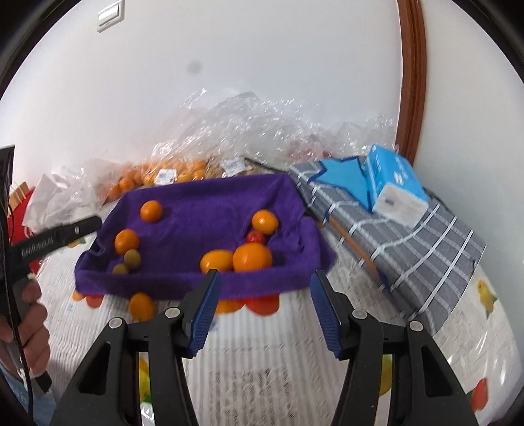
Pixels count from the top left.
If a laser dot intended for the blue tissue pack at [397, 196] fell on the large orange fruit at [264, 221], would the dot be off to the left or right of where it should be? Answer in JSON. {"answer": "left"}
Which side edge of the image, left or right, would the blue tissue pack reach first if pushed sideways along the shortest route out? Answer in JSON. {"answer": "right"}
